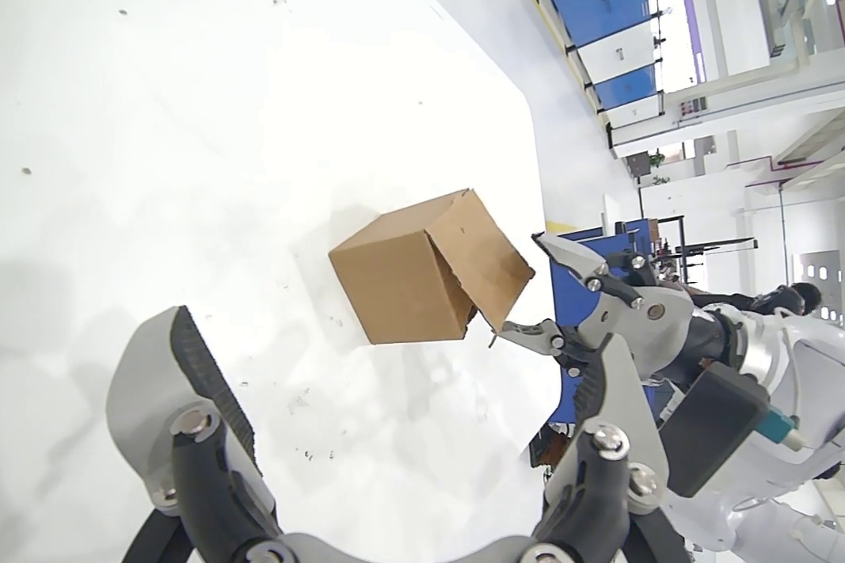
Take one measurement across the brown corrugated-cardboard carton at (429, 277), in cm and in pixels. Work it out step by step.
Physical size: about 12.4 cm
Endpoints: (356, 314), (506, 239)
Size in pixels = sqrt((506 - 356)^2 + (314 - 239)^2) = 168 px
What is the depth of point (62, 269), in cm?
14.5
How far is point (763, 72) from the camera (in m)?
4.16
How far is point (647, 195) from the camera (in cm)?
571.2
